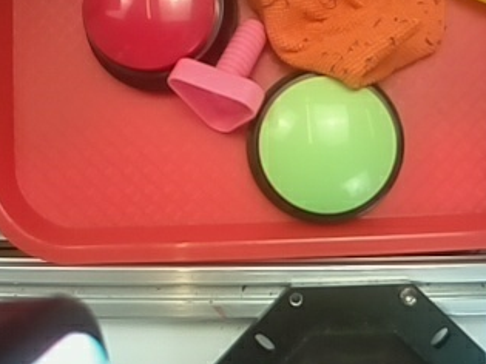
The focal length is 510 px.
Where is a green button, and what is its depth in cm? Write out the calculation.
Pixel: (326, 142)
Edges: (258, 145), (398, 145)
Span in the image = 398 - 258 = 140 px
Actual span ~ 7.2 cm
Depth = focal length * actual span / span in the image = 510 * 7.2 / 140 = 26.2 cm
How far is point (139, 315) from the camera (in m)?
0.282
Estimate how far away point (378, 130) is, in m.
0.260
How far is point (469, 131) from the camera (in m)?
0.293
